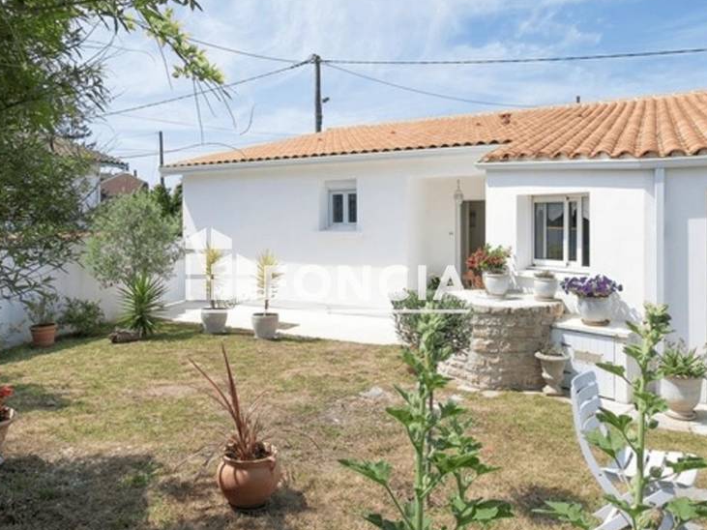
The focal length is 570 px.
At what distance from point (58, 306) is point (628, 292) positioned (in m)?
12.7

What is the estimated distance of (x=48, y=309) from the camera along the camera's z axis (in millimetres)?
13315

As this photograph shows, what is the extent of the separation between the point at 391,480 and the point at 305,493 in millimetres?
920

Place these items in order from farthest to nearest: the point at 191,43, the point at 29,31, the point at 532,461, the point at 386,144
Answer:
the point at 386,144 → the point at 532,461 → the point at 191,43 → the point at 29,31

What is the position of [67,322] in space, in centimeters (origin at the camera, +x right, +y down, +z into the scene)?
(-726, 146, 1393)

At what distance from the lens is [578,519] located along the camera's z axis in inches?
71.9

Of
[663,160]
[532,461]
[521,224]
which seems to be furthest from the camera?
[521,224]

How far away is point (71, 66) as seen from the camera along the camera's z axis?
2.80 metres

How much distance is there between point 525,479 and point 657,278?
14.4 ft

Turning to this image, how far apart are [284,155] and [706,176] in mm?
10529

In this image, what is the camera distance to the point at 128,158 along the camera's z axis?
4.13m

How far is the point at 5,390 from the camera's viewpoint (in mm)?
5773

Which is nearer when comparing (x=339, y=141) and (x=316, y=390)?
(x=316, y=390)

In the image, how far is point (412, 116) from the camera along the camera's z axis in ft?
65.5

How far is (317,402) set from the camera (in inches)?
332

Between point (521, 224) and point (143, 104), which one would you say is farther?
point (521, 224)

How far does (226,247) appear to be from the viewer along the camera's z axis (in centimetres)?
1742

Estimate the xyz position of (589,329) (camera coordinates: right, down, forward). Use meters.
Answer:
(3.63, 1.00, 8.93)

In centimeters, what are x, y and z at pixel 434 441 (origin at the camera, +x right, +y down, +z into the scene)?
(31, 68, 219)

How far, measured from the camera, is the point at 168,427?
23.8ft

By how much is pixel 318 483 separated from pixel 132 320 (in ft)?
30.6

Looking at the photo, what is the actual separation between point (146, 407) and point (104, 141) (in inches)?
217

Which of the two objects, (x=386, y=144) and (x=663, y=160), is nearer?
(x=663, y=160)
